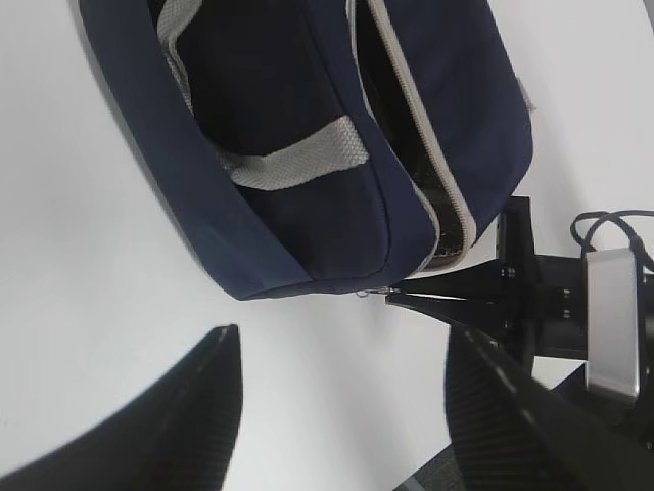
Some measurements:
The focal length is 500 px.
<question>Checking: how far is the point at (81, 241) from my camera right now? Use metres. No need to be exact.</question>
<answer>0.33 m</answer>
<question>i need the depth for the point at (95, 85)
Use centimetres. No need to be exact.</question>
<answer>33 cm</answer>
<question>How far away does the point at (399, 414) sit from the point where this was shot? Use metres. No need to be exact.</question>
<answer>0.42 m</answer>
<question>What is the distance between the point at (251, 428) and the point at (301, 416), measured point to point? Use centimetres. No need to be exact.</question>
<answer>4 cm</answer>
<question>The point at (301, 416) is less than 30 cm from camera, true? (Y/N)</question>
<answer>N</answer>
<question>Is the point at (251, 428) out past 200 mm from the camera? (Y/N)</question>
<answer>Y</answer>
